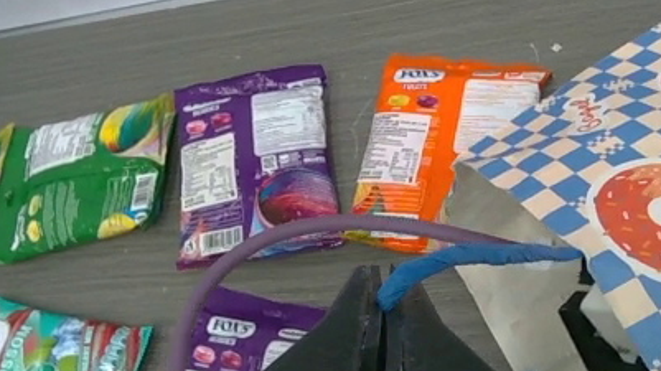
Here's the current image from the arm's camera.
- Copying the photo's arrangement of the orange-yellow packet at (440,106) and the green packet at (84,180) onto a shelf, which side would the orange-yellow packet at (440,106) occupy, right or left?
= right
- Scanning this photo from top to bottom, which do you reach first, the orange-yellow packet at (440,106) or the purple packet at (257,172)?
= the orange-yellow packet
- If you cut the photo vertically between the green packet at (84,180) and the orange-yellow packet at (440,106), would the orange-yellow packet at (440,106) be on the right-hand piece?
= yes
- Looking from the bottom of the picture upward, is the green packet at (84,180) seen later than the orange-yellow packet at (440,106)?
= no
